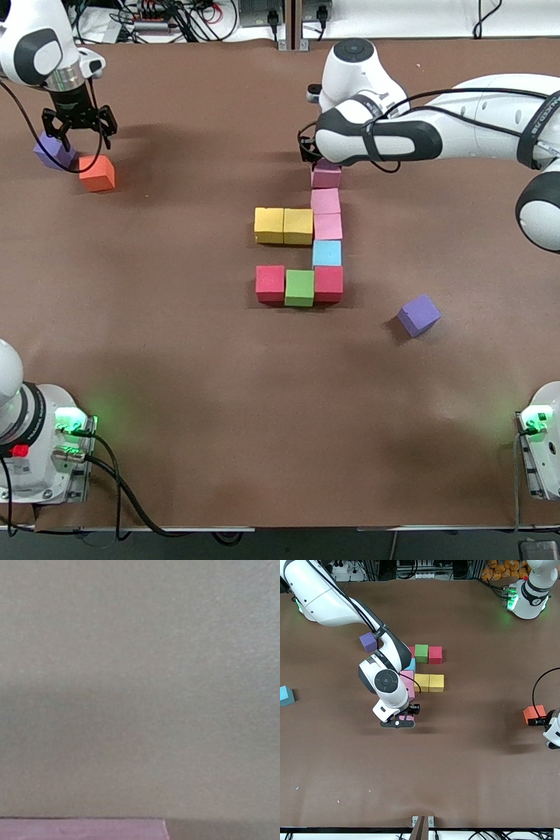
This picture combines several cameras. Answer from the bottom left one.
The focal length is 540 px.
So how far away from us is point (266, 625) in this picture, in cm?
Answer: It's about 17.5 cm away.
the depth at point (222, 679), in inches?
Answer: Close to 6.9 in.
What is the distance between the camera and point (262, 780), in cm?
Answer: Around 17.9 cm.
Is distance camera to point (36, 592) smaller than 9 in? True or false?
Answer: true
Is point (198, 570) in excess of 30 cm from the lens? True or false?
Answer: false
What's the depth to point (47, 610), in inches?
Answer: Around 6.9 in.
